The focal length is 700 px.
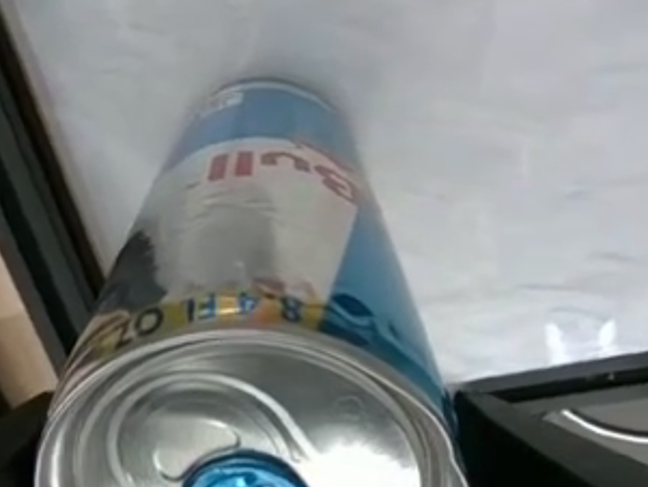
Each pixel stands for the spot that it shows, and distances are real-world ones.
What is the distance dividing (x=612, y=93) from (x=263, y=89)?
9.5 centimetres

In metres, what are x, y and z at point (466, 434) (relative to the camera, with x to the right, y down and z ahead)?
(0.020, 0.027, 0.102)

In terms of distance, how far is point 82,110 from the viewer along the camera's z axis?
0.20m

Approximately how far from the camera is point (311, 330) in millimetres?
81

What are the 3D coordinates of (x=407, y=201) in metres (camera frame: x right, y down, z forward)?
(0.024, -0.012, 0.221)

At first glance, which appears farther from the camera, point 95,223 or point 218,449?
point 95,223

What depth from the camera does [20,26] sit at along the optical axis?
19.1cm

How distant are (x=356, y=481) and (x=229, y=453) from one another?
16 mm

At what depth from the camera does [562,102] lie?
0.21 meters

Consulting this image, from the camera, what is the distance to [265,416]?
8.2cm

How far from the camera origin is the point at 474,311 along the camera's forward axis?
0.24m

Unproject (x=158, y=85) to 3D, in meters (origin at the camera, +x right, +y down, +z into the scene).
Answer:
(-0.048, -0.046, 0.200)

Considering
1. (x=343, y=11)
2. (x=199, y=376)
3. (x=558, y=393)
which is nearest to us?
(x=199, y=376)

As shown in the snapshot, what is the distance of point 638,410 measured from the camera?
257 millimetres

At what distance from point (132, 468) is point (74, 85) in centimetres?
14.8

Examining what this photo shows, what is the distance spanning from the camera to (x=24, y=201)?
0.654ft

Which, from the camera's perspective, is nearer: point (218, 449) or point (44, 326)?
point (218, 449)

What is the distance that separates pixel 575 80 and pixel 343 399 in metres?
0.15

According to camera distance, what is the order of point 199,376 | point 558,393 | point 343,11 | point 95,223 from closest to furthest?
point 199,376 → point 343,11 → point 95,223 → point 558,393

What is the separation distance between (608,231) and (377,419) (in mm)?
165

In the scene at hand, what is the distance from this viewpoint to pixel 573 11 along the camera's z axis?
198 millimetres

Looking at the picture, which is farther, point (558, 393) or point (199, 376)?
point (558, 393)
